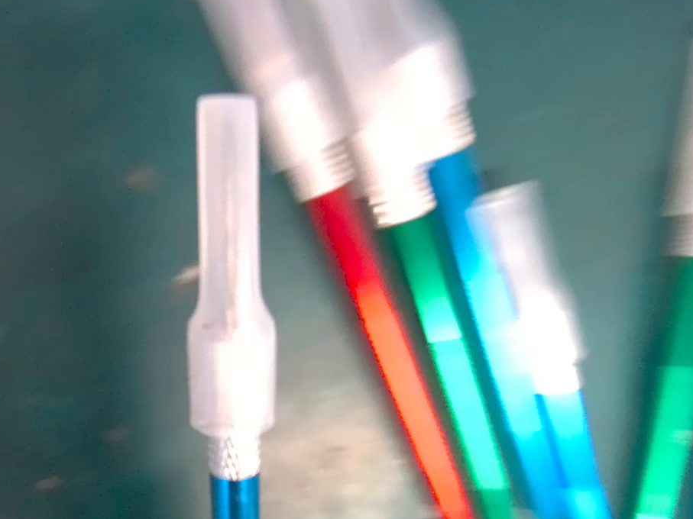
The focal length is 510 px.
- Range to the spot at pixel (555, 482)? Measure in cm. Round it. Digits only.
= 14
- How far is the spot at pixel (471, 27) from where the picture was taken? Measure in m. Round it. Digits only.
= 0.13
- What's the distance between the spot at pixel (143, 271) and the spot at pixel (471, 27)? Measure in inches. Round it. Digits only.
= 3
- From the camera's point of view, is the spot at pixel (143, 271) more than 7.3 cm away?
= Yes.
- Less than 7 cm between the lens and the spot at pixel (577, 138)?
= No.
